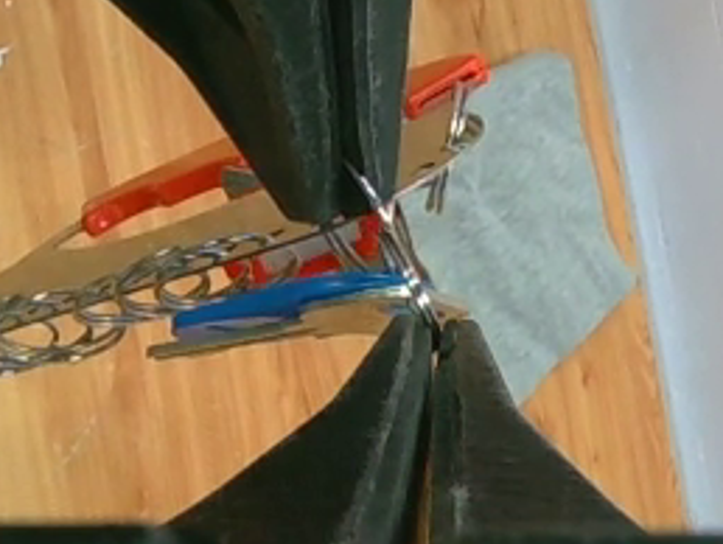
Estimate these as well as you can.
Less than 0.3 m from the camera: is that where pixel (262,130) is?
Yes.
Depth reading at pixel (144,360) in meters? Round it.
0.53 m.
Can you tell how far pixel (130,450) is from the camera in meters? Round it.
0.52 m.
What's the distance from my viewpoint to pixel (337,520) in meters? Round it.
0.08 m.
